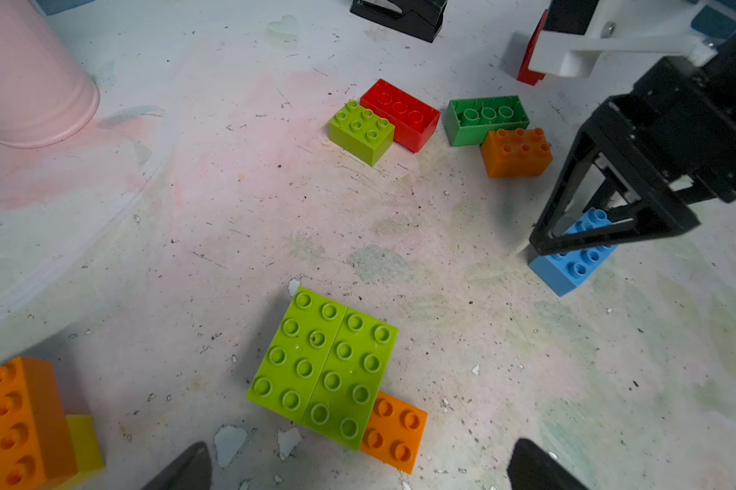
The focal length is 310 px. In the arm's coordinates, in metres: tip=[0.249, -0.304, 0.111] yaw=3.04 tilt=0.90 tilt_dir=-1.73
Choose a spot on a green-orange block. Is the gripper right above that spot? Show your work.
Green-orange block: pixel (281, 389)
Where the gripper would land: (352, 435)
Error right in the picture ≈ -0.037 m
Error up in the picture ≈ 0.020 m
Picture right, in the arm's axes = (cos(yaw), sin(yaw)) = (cos(3.04), sin(3.04)) = (-0.995, 0.101)
Picture up, in the arm's axes = (-sin(yaw), cos(yaw)) = (-0.101, -0.995)
Move = error right * picture right + error up * picture up = -0.037 * (-0.995, 0.101) + 0.020 * (-0.101, -0.995) = (0.035, -0.024) m
Goal = tip + move = (0.249, -0.304) + (0.035, -0.024) = (0.284, -0.328) m
Length of the move = sqrt(0.035^2 + (-0.024)^2) = 0.042 m
Lined up (within 0.02 m)? 0.042 >= 0.02, so no
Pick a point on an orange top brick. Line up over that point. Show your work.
Orange top brick: pixel (517, 152)
Where the gripper would land: (352, 435)
Error right in the picture ≈ 0.132 m
Error up in the picture ≈ 0.189 m
Picture right, in the arm's axes = (cos(yaw), sin(yaw)) = (cos(3.04), sin(3.04)) = (-0.995, 0.101)
Picture up, in the arm's axes = (-sin(yaw), cos(yaw)) = (-0.101, -0.995)
Move = error right * picture right + error up * picture up = 0.132 * (-0.995, 0.101) + 0.189 * (-0.101, -0.995) = (-0.150, -0.175) m
Goal = tip + move = (0.249, -0.304) + (-0.150, -0.175) = (0.099, -0.479) m
Length of the move = sqrt((-0.150)^2 + (-0.175)^2) = 0.230 m
Lined up to begin with (within 0.02 m)? 0.230 >= 0.02, so no
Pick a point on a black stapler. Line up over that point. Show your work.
Black stapler: pixel (405, 5)
Where the gripper would land: (352, 435)
Error right in the picture ≈ 0.052 m
Error up in the picture ≈ 0.367 m
Picture right, in the arm's axes = (cos(yaw), sin(yaw)) = (cos(3.04), sin(3.04)) = (-0.995, 0.101)
Picture up, in the arm's axes = (-sin(yaw), cos(yaw)) = (-0.101, -0.995)
Move = error right * picture right + error up * picture up = 0.052 * (-0.995, 0.101) + 0.367 * (-0.101, -0.995) = (-0.089, -0.360) m
Goal = tip + move = (0.249, -0.304) + (-0.089, -0.360) = (0.160, -0.664) m
Length of the move = sqrt((-0.089)^2 + (-0.360)^2) = 0.371 m
Lined up to begin with (within 0.02 m)? 0.371 >= 0.02, so no
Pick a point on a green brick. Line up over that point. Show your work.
Green brick: pixel (493, 112)
Where the gripper would land: (352, 435)
Error right in the picture ≈ 0.120 m
Error up in the picture ≈ 0.230 m
Picture right, in the arm's axes = (cos(yaw), sin(yaw)) = (cos(3.04), sin(3.04)) = (-0.995, 0.101)
Picture up, in the arm's axes = (-sin(yaw), cos(yaw)) = (-0.101, -0.995)
Move = error right * picture right + error up * picture up = 0.120 * (-0.995, 0.101) + 0.230 * (-0.101, -0.995) = (-0.143, -0.217) m
Goal = tip + move = (0.249, -0.304) + (-0.143, -0.217) = (0.106, -0.521) m
Length of the move = sqrt((-0.143)^2 + (-0.217)^2) = 0.260 m
Lined up to begin with (within 0.02 m)? 0.260 >= 0.02, so no
